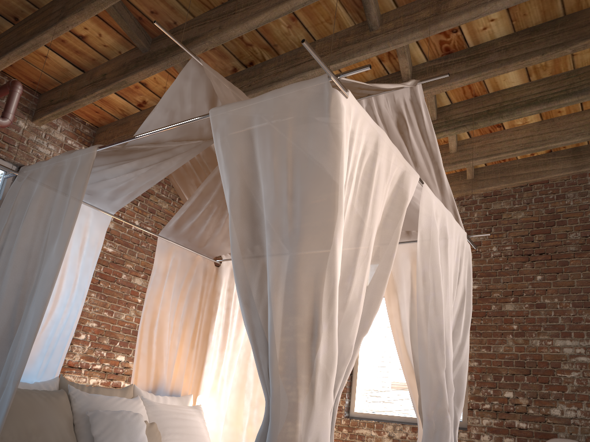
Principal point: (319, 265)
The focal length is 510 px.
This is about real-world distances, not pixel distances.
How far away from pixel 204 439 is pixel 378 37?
312 centimetres

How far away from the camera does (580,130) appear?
4.30 meters

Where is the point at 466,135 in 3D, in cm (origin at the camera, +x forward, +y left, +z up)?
(479, -138, 122)

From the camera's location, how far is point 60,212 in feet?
8.78

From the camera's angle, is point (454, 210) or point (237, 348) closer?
point (454, 210)

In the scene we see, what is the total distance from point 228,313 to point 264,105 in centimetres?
258

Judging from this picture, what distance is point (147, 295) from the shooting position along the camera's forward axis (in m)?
3.89

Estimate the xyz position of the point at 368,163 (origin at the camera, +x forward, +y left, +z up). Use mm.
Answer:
(2137, -201, 428)

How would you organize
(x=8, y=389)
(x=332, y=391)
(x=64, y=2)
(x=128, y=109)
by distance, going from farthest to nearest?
(x=128, y=109) > (x=64, y=2) > (x=8, y=389) > (x=332, y=391)

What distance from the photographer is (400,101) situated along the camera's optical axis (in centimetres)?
291

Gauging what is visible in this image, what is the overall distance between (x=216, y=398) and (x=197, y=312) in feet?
2.42

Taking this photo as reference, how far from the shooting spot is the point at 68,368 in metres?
4.63

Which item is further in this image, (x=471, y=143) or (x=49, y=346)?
(x=471, y=143)

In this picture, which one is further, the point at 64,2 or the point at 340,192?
the point at 64,2

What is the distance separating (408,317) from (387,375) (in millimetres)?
2160

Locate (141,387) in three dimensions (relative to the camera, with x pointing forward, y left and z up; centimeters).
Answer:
(378, 133, -91)

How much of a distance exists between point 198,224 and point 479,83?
2511 millimetres

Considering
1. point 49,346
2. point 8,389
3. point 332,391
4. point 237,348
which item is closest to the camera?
point 332,391

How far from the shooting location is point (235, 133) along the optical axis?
2.13 m

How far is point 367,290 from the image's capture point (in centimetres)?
213

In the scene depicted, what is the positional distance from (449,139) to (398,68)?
3.20ft

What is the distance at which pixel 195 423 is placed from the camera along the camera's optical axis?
12.5 ft

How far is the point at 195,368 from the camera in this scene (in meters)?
4.28
